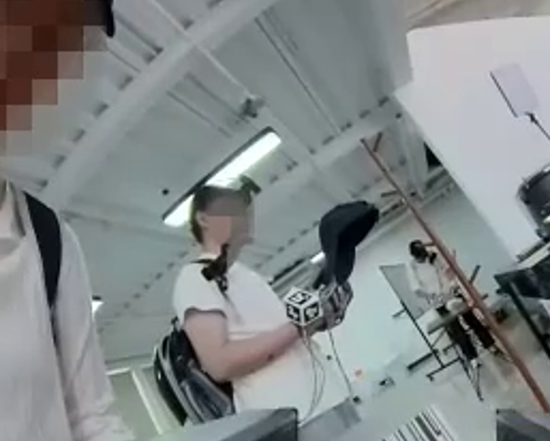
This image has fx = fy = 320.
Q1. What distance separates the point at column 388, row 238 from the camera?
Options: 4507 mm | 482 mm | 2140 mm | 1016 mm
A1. 4507 mm

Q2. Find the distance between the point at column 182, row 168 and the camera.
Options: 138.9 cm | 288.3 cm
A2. 288.3 cm

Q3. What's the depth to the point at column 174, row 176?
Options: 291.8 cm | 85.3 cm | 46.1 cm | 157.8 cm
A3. 291.8 cm

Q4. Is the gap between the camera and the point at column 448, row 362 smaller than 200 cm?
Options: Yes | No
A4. No

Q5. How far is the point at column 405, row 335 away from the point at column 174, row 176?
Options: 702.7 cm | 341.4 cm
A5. 341.4 cm

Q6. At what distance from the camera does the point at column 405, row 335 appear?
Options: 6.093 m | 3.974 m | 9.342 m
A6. 3.974 m

